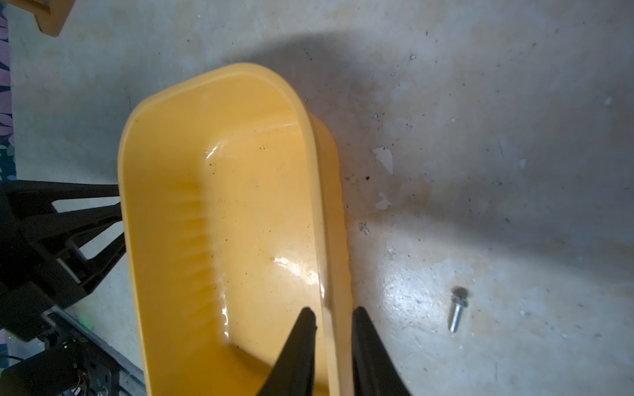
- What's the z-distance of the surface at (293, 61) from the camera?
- 17.4 centimeters, roughly.
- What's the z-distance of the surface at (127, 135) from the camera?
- 14.9 centimeters, roughly.
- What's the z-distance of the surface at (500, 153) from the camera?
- 12.9 centimeters, roughly.
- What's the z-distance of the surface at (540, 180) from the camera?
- 12.3 centimeters, roughly.
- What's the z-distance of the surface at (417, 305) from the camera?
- 15.3 centimeters, roughly.
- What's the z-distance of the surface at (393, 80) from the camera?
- 14.8 centimeters, roughly.
